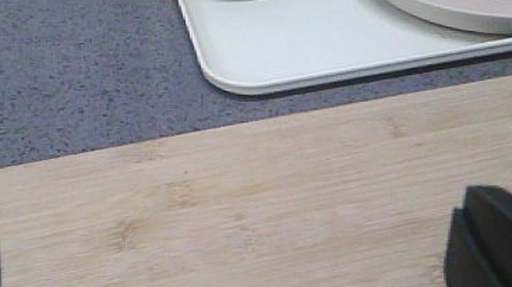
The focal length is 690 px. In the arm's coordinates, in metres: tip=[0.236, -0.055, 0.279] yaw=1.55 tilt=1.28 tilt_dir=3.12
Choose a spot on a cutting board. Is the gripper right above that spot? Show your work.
Cutting board: pixel (262, 231)
Going straight down, the gripper lands: below the picture
Error right in the picture ≈ 0.024 m
Error up in the picture ≈ 0.134 m
Picture right, in the arm's axes = (cos(yaw), sin(yaw)) = (cos(1.55), sin(1.55)) = (0.021, 1.000)
Picture up, in the arm's axes = (-sin(yaw), cos(yaw)) = (-1.000, 0.021)
Move = error right * picture right + error up * picture up = 0.024 * (0.021, 1.000) + 0.134 * (-1.000, 0.021) = (-0.133, 0.027) m
Target = tip + move = (0.236, -0.055) + (-0.133, 0.027) = (0.103, -0.028) m
Length of the move = sqrt((-0.133)^2 + 0.027^2) = 0.136 m
Lined up (within 0.02 m)? 0.136 >= 0.02, so no
